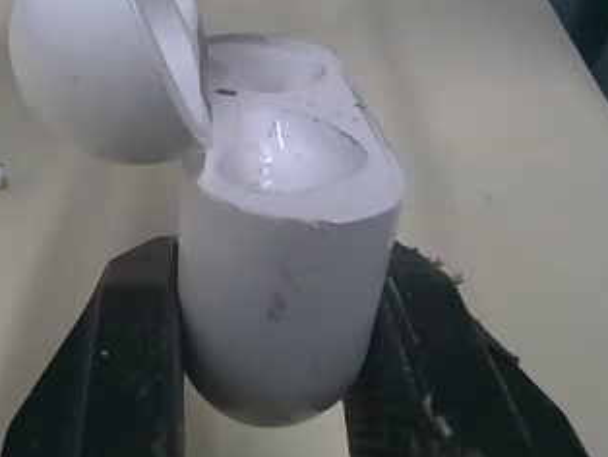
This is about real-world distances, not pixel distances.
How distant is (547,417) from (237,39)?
4.8 cm

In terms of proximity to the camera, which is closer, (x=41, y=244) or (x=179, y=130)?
(x=179, y=130)

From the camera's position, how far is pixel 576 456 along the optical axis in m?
0.066

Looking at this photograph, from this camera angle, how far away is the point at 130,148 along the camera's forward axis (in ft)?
0.232

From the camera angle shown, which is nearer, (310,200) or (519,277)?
(310,200)

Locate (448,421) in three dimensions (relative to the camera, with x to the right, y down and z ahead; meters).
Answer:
(0.012, 0.016, 0.065)

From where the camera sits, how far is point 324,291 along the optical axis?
6.8 centimetres

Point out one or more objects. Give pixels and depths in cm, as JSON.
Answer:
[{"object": "case", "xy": [285, 258], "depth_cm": 6.6}]

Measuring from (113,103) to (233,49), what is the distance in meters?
0.019

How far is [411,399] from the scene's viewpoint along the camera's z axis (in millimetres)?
67

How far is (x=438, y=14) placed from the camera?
0.944ft

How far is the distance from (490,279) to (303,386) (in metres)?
0.099

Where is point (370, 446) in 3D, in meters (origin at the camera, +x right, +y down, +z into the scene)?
(0.006, 0.021, 0.076)

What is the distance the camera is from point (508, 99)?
238 millimetres

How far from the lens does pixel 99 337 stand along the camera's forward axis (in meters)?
0.068

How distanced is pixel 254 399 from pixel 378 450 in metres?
0.013

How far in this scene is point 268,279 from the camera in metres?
0.067
